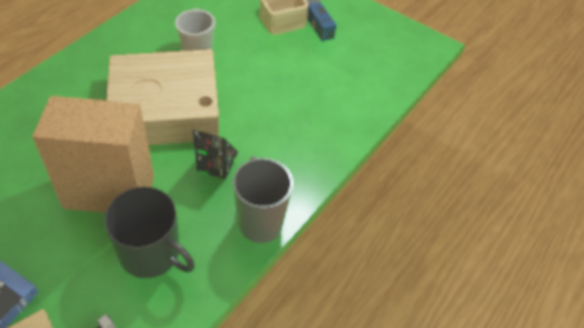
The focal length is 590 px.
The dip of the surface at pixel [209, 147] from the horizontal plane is 90 degrees.
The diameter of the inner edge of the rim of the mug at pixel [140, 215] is 92 mm.
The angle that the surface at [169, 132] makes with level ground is 90 degrees.
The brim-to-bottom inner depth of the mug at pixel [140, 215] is 90 mm.
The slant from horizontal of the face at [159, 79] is 5 degrees.
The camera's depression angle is 54 degrees.
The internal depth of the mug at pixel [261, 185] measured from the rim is 106 mm.
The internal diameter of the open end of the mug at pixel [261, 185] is 77 mm.
